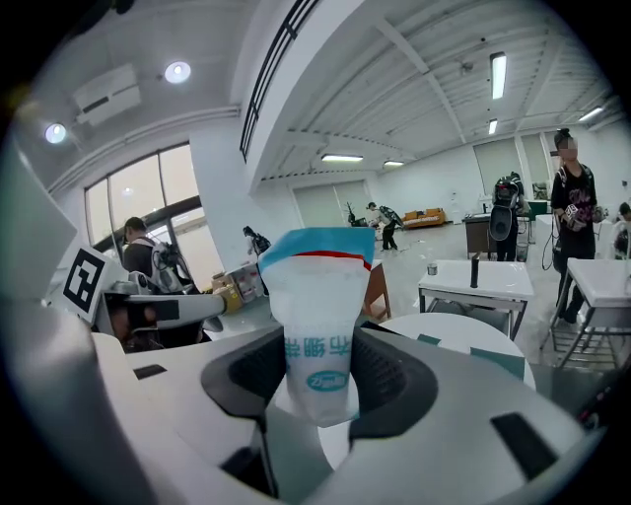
Prompt: Which is at a greater distance from the camera, pixel (265, 186) or pixel (446, 252)?
Response: pixel (265, 186)

Prompt: Which one is more distant from the lens: pixel (318, 201) or pixel (303, 159)?
Response: pixel (318, 201)

Prompt: Quick one: pixel (232, 320) nearer the lens than pixel (266, 187)?
Response: yes

